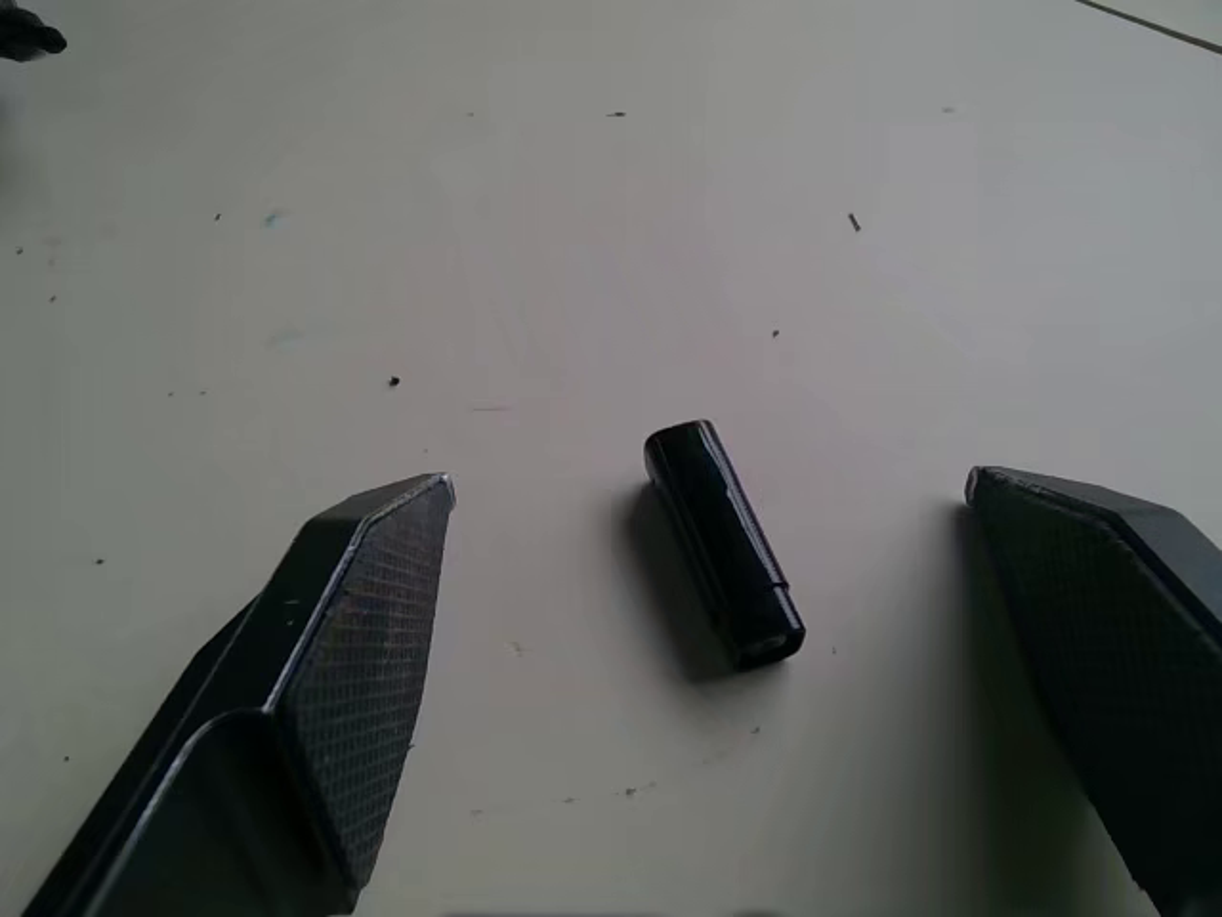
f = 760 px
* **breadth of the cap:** 1.0cm.
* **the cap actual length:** 3.5cm.
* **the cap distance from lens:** 9.7cm.
